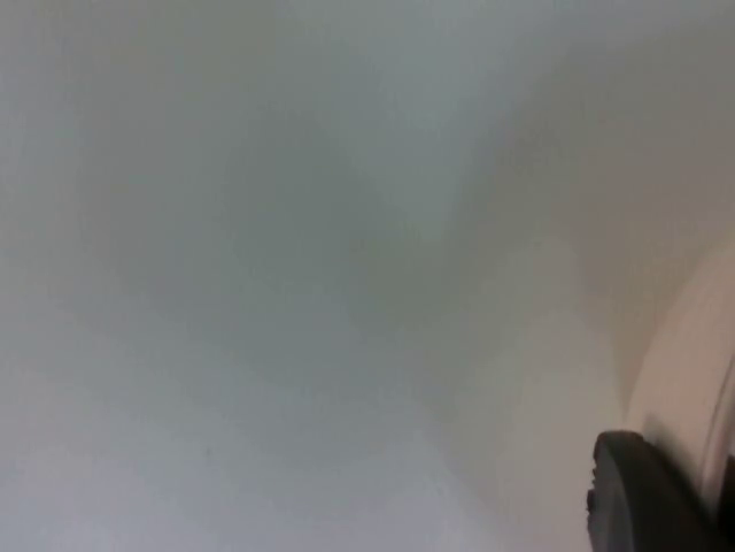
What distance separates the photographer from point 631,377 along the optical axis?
162 millimetres

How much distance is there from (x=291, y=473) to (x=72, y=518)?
49mm

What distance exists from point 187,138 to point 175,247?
0.076ft

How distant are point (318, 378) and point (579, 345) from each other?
60 mm

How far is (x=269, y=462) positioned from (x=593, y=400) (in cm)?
7.5

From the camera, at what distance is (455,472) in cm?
16.4

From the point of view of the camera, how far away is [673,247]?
159 millimetres

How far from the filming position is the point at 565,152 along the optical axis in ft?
0.505

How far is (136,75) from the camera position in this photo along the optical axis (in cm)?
14.5

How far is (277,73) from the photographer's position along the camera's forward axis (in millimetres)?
147

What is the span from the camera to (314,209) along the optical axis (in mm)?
152

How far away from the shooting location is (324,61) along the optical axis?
0.483 ft

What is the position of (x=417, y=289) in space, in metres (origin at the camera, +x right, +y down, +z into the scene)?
(0.010, 0.000, 0.156)

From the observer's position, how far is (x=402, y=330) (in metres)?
0.157

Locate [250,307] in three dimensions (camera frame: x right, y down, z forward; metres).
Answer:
(-0.026, 0.004, 0.154)

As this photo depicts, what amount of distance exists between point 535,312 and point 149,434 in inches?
3.55

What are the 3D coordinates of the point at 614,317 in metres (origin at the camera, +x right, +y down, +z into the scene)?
(0.055, 0.007, 0.160)

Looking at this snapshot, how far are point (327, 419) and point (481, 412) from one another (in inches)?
1.39
